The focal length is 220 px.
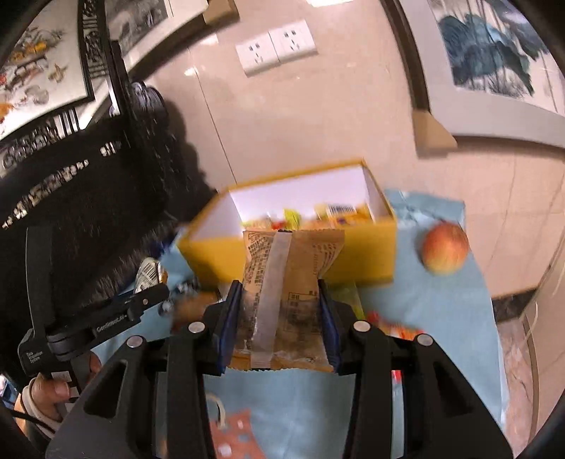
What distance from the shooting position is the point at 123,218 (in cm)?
45.2

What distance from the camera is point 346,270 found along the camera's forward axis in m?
0.28

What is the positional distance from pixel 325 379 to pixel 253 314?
182 mm

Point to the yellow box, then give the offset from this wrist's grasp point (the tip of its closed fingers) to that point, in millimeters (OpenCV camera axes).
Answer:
(360, 254), offset (99, -7, 131)

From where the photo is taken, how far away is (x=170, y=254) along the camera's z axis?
54.5 centimetres

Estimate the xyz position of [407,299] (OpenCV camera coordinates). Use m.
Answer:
(0.176, 0.094, 0.253)

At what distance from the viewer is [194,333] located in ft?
0.22

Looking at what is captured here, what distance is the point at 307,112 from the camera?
16.66 inches

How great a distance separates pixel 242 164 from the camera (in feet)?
1.79

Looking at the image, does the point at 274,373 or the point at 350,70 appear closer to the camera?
the point at 274,373

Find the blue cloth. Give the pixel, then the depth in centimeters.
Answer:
[441,311], 21.4 centimeters

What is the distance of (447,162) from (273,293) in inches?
20.18

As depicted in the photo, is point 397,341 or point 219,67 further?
point 219,67

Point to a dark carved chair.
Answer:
(88, 197)

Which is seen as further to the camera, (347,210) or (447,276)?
(347,210)

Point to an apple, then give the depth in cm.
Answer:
(445, 247), 23.0 cm

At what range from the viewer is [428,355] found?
0.170 feet

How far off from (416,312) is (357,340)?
23.4 cm

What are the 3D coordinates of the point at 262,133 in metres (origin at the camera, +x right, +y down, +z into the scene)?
(-0.041, -0.233, 0.480)

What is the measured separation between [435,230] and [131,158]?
2.292 ft

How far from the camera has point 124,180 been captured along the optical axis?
458 millimetres

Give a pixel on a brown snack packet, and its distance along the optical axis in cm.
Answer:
[286, 282], 10.6 cm
